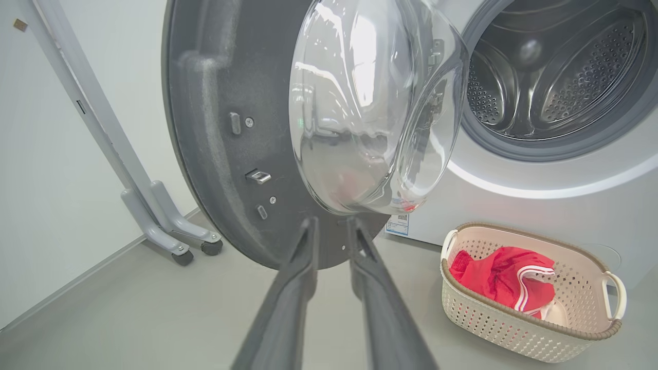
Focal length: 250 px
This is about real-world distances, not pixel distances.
The Euclidean distance from pixel <570, 213> to pixel <139, 217> measures 109 centimeters.
In this image, the depth of pixel <552, 269> is roughly 44 centimeters.
The z-distance from the camera to pixel <595, 323> is 38 centimeters.
